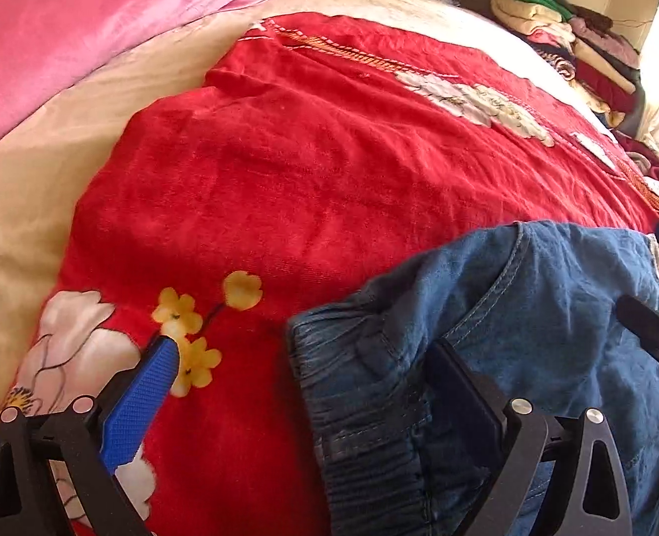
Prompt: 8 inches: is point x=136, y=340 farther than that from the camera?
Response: No

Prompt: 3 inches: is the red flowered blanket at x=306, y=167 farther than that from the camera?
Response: Yes

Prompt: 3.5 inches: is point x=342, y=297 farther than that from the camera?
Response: Yes

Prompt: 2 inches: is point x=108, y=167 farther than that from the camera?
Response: Yes

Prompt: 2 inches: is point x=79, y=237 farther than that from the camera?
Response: Yes

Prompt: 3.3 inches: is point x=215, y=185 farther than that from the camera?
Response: Yes

